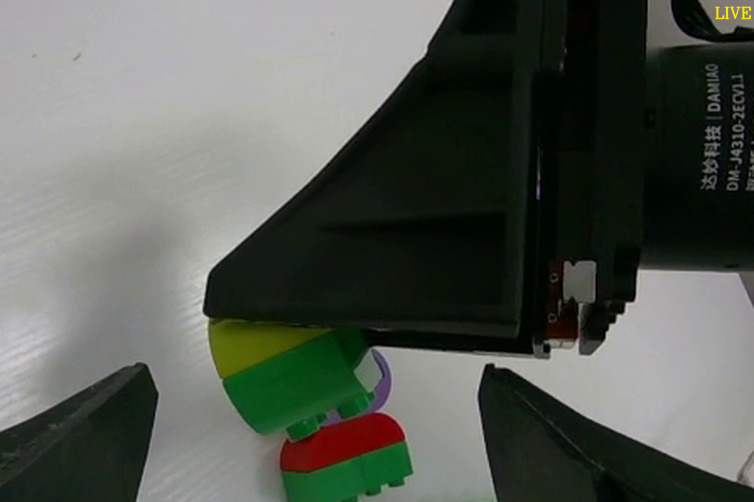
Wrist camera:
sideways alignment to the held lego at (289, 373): Left 7 mm
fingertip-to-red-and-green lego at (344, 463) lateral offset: Right 8 mm
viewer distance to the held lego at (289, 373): 169 mm
